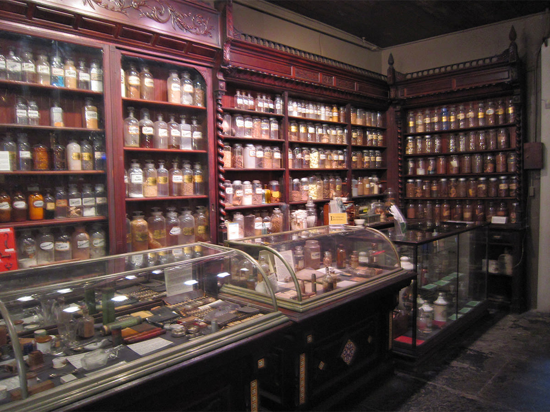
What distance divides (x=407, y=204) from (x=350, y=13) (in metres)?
2.57

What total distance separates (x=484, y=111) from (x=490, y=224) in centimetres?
139

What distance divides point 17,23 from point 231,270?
1950mm

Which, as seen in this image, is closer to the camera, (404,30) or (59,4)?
(59,4)

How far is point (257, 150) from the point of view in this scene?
3951 mm

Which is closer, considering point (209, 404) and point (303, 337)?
point (209, 404)

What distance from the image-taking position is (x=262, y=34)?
4332 mm

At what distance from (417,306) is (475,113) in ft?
9.45

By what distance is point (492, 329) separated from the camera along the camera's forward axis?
12.9 feet

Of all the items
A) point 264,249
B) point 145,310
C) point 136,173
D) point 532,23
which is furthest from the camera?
point 532,23

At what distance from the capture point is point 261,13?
432 centimetres

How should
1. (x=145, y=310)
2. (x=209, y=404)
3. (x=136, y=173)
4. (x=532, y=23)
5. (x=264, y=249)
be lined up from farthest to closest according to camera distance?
(x=532, y=23), (x=136, y=173), (x=264, y=249), (x=145, y=310), (x=209, y=404)

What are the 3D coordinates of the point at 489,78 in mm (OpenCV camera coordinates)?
(2480, -1483, 4578)

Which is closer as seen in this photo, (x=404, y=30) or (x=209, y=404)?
(x=209, y=404)

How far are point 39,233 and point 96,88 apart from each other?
41.4 inches

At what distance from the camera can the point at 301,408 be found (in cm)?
213

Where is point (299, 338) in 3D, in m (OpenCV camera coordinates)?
(0.13, 0.68, 2.04)

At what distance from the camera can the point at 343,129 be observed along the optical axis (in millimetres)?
4887

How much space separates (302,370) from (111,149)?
6.31ft

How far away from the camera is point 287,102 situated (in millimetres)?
4141

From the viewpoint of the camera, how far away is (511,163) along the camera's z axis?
15.0 ft

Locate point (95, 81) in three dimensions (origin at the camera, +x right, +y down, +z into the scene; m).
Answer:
(-1.25, -0.86, 2.75)

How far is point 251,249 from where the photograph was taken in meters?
2.51
